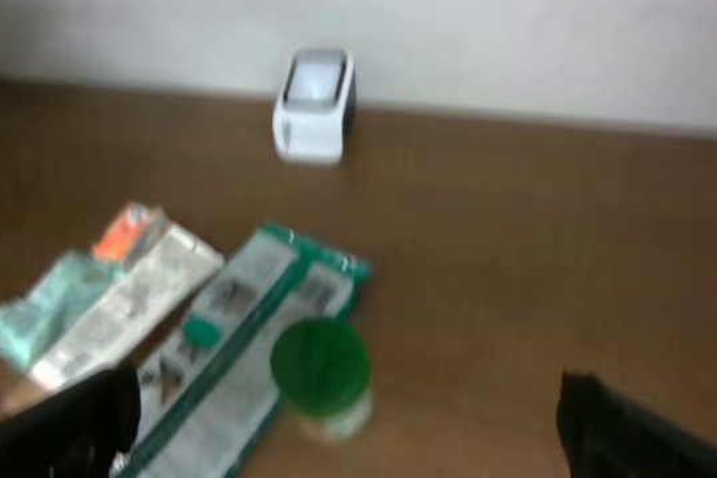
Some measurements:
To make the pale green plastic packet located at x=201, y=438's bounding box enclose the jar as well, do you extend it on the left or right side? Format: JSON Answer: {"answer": "right"}
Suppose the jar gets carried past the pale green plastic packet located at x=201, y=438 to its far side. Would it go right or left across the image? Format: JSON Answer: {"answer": "left"}
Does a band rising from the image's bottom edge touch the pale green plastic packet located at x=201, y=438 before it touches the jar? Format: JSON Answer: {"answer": "yes"}
